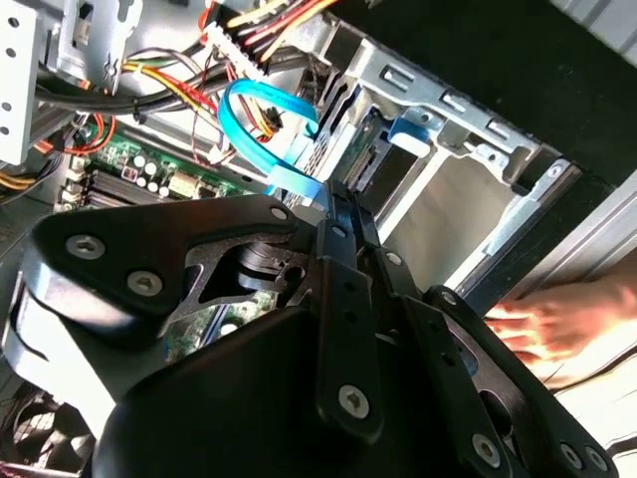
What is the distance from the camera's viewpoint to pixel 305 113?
0.203 m

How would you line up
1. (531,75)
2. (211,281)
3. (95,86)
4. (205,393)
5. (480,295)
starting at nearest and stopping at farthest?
(205,393) → (211,281) → (531,75) → (480,295) → (95,86)

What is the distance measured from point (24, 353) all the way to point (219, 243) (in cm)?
4.4

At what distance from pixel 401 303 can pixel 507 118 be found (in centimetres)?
8.5

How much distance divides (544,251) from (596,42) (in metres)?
0.086

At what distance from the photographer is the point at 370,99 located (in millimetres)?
169

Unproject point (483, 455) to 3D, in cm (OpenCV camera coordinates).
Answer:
(2.8, 3.6, 6.5)

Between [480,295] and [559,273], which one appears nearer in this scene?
[480,295]

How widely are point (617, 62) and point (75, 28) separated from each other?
0.259m

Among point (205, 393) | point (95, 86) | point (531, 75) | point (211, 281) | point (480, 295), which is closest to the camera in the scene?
point (205, 393)

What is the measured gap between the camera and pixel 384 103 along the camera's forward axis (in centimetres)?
16.3

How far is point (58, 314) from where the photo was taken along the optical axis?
6.7cm

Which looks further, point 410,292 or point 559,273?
point 559,273

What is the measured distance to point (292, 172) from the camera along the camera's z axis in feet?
0.487

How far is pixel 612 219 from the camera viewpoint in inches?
15.19

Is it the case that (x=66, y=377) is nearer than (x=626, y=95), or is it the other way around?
(x=66, y=377)

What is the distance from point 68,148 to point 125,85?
0.064 metres

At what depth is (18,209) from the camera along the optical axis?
319mm

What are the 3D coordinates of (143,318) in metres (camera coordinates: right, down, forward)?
(-0.029, 0.014, 0.066)

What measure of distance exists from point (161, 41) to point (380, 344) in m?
0.275

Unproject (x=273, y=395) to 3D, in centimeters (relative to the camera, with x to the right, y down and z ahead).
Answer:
(-0.8, 2.7, 6.7)

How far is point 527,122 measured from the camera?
142mm

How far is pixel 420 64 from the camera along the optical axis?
0.129 meters
